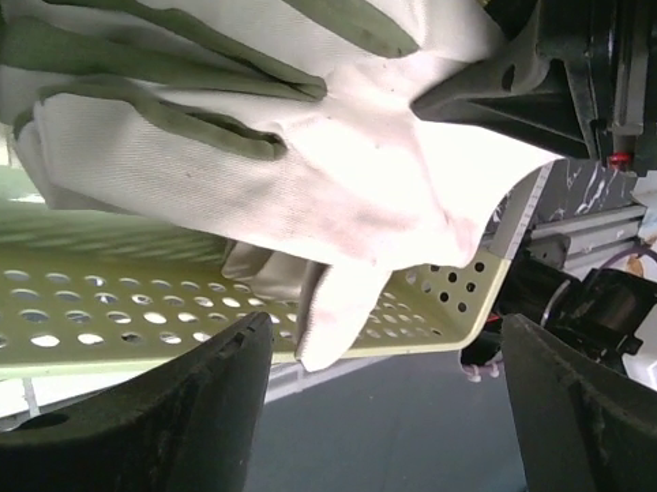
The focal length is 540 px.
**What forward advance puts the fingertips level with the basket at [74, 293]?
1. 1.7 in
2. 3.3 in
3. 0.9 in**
1

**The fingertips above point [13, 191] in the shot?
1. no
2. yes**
1

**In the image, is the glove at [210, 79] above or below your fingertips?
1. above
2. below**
1

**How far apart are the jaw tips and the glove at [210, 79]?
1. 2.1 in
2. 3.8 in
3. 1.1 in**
2

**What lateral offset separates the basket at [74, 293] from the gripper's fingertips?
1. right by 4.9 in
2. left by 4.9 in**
2

